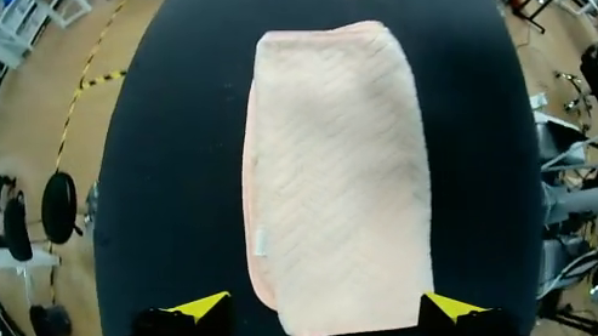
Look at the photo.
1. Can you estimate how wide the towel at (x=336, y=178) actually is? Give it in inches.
approx. 7.8 inches
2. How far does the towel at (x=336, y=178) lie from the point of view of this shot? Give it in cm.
approx. 25.2 centimeters
